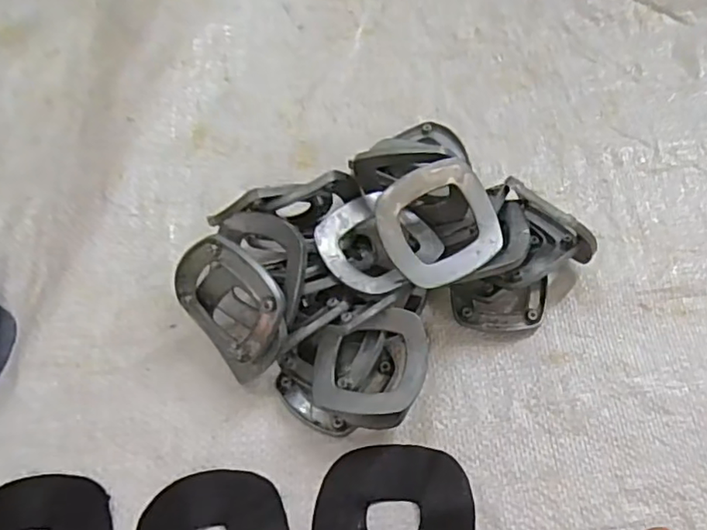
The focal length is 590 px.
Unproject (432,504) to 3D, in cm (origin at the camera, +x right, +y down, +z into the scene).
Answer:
(4.1, 12.5, 29.0)

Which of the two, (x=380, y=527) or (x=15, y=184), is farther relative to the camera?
(x=15, y=184)

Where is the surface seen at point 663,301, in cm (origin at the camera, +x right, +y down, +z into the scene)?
(18.5, 2.1, 32.6)

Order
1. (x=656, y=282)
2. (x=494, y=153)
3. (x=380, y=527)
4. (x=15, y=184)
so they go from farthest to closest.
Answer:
(x=15, y=184) → (x=494, y=153) → (x=656, y=282) → (x=380, y=527)

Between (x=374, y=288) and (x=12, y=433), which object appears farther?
(x=12, y=433)

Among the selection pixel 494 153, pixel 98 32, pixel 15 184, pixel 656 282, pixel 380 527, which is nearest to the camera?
pixel 380 527

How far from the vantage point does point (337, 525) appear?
0.967ft

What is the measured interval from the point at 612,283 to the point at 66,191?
349mm

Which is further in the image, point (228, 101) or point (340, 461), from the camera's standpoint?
point (228, 101)

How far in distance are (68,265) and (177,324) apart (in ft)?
0.251

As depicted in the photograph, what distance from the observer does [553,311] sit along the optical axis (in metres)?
0.334

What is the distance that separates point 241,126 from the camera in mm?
435

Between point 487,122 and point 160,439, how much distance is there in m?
0.286

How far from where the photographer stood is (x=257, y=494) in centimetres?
30.9

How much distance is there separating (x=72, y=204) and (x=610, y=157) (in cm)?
34.6

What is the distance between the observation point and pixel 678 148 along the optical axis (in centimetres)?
37.8

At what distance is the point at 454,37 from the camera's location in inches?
17.88

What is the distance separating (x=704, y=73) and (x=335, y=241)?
299mm

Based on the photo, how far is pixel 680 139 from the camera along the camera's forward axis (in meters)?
0.382

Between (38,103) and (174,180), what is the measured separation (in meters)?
0.129

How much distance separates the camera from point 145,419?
13.58 inches

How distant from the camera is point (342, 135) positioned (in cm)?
42.6

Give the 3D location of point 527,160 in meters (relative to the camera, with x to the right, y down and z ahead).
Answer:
(0.118, -0.069, 0.392)
